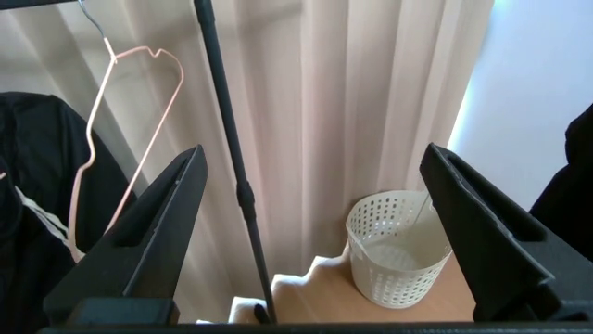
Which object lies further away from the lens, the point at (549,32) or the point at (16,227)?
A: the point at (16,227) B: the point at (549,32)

B

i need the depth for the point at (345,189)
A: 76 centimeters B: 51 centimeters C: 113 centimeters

C

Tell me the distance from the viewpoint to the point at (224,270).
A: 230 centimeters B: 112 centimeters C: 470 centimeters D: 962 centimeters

B

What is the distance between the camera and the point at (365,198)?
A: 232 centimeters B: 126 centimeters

B

